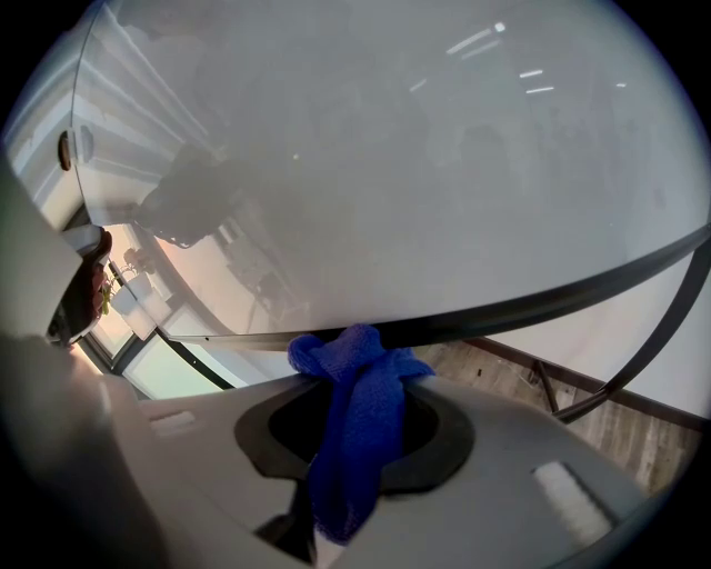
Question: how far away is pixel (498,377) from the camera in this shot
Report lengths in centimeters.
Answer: 61.9

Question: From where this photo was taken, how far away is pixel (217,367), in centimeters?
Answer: 62.0

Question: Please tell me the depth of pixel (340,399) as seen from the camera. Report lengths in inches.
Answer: 3.2

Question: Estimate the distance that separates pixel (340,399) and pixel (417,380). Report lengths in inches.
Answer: 1.7

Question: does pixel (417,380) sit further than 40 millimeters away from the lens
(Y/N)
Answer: Y.

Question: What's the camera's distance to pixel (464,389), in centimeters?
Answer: 6.6

